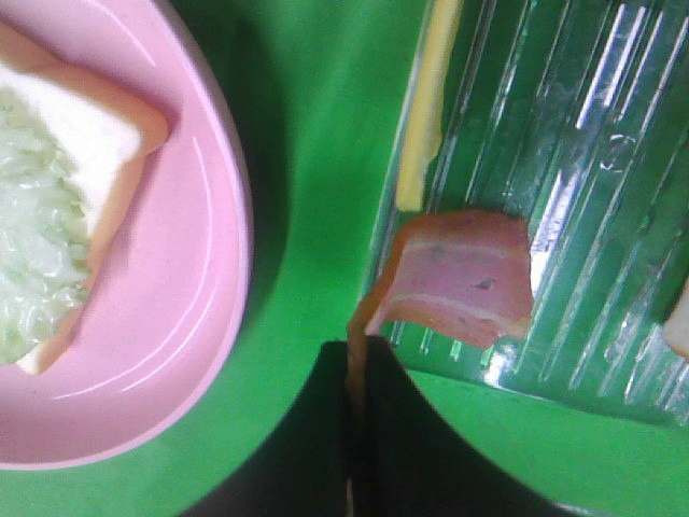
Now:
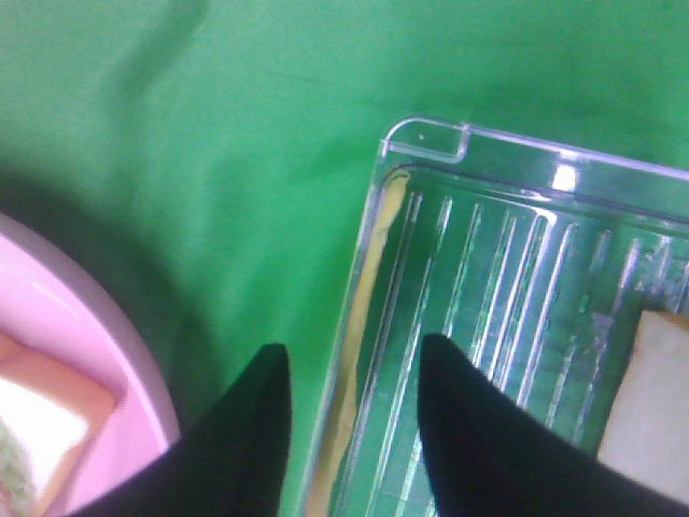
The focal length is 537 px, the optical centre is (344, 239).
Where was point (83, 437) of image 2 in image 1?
[139, 150]
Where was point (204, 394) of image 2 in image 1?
[266, 121]
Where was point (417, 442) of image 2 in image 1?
[510, 178]
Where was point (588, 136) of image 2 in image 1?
out of view
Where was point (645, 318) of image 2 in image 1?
out of view
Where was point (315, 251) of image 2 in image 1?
out of view
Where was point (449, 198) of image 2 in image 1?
out of view
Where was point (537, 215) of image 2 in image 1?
out of view
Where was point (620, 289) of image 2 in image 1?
out of view
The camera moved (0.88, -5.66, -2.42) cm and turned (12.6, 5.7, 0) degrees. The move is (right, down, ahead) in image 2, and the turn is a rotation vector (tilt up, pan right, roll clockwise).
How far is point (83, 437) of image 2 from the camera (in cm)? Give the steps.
In image 1: (139, 150)
Lens distortion: small
Corrected for the turn = (139, 150) rotated by (-12.6, -5.7, 0) degrees = (78, 268)
Disparity in y = 268 - 437 = -169 px
Pixels from centre = 268 - 239 = 29 px
Depth = (focal length * move down - pixels from centre * move ahead) / disparity = (537 * (-5.66) - 29 * (-2.42)) / (-169) = (-3039.42 - (-70.18)) / (-169) = -2969.24 / (-169) = 17.6 cm
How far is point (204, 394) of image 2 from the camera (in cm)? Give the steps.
In image 1: (266, 121)
Lens distortion: small
Corrected for the turn = (266, 121) rotated by (-12.6, -5.7, 0) degrees = (213, 240)
Disparity in y = 240 - 394 = -154 px
Pixels from centre = 240 - 239 = 1 px
Depth = (focal length * move down - pixels from centre * move ahead) / disparity = (537 * (-5.66) - 1 * (-2.42)) / (-154) = (-3039.42 - (-2.42)) / (-154) = -3037 / (-154) = 19.7 cm
